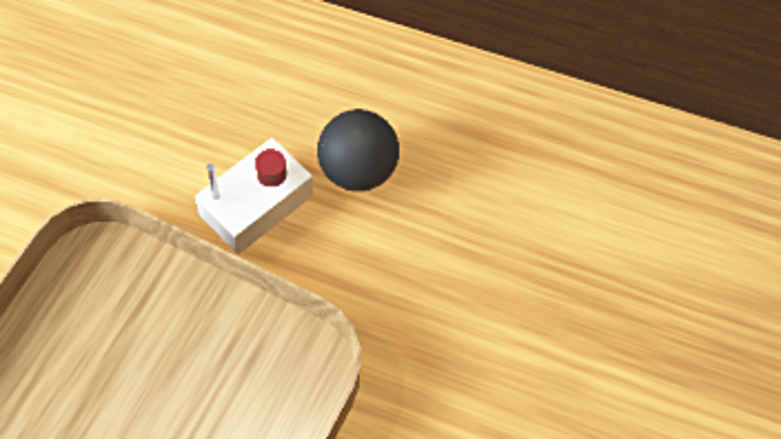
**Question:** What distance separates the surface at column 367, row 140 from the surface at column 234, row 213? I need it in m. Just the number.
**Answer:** 0.101

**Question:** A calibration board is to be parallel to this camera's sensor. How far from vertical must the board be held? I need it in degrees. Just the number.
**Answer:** 62

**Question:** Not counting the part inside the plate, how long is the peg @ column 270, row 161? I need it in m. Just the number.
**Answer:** 0.017

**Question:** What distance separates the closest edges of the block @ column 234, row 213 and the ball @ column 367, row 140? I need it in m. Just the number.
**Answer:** 0.009

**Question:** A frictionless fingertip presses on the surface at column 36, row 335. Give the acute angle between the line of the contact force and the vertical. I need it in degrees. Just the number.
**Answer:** 0

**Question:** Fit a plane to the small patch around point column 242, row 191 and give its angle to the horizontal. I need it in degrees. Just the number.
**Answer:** 0

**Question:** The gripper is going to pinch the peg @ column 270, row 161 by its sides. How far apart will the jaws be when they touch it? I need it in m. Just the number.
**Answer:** 0.021

